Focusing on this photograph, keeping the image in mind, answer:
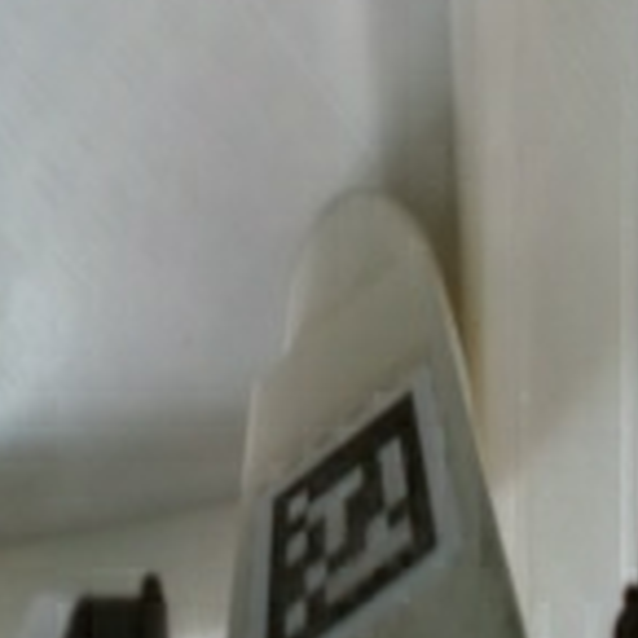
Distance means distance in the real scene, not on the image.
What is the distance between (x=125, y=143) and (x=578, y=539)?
0.09 meters

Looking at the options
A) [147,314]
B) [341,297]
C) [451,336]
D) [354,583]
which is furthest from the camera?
[147,314]

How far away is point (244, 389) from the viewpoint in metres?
0.15

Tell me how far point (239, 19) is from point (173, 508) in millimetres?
62

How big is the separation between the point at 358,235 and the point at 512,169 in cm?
3.1

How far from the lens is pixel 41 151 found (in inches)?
5.38

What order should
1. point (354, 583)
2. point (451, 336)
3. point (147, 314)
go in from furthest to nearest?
point (147, 314) > point (451, 336) > point (354, 583)

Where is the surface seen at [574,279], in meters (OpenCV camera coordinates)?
(0.042, -0.004, 0.112)

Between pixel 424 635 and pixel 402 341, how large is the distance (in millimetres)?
36

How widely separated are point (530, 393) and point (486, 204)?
0.02 m

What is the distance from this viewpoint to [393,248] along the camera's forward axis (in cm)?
12.5

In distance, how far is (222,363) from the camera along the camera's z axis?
0.479 feet

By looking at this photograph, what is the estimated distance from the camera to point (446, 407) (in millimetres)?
87

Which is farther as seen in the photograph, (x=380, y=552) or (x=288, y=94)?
(x=288, y=94)

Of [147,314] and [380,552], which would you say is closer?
[380,552]

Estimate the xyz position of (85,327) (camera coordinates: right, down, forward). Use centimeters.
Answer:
(-4.8, 0.1, 14.5)

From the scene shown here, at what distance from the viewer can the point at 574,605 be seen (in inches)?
4.98

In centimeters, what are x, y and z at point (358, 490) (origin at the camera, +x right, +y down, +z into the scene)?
(0.5, 1.2, 8.5)

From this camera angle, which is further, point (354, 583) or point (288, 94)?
point (288, 94)

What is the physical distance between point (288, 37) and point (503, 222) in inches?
1.81

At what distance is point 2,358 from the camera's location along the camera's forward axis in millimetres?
147

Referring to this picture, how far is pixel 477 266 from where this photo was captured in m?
0.12

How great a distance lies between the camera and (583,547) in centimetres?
12.4
